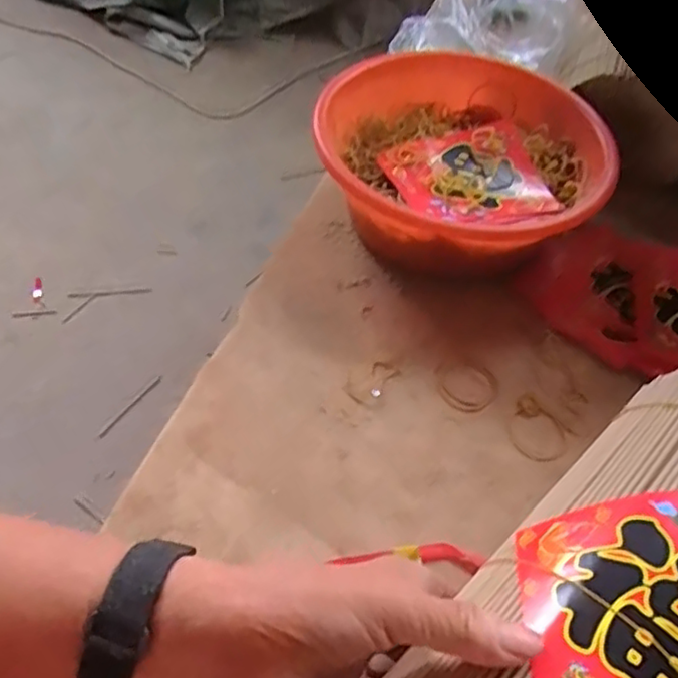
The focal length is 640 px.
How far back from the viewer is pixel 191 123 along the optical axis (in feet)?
4.801

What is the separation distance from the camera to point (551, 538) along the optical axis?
0.326m

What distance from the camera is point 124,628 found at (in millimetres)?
270

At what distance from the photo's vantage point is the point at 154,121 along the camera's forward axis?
1467 mm

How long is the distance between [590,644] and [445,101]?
545 millimetres

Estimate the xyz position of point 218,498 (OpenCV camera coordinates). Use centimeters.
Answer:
(-8.1, 10.8, 43.0)

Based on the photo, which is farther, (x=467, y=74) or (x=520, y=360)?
(x=467, y=74)

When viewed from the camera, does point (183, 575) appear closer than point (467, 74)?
Yes

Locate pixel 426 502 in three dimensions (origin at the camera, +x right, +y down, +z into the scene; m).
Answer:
(0.060, 0.113, 0.439)

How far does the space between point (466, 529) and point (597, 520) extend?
0.122 meters

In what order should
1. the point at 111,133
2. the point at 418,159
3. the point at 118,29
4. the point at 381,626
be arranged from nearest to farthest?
the point at 381,626 → the point at 418,159 → the point at 111,133 → the point at 118,29

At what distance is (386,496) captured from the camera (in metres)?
0.438

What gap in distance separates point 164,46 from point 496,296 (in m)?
1.538

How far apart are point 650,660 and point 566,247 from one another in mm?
401

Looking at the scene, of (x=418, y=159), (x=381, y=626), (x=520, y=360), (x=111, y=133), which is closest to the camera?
(x=381, y=626)

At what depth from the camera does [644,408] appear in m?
0.380

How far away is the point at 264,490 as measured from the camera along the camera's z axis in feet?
1.427

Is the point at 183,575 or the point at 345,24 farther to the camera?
the point at 345,24

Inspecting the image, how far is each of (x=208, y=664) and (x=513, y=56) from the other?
63.8 cm

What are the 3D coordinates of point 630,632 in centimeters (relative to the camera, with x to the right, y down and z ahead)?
(12.6, 12.7, 27.7)

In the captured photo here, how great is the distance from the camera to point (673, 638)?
0.278 metres

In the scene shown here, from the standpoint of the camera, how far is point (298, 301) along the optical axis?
0.538 metres

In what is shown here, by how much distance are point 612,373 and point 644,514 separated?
222 millimetres
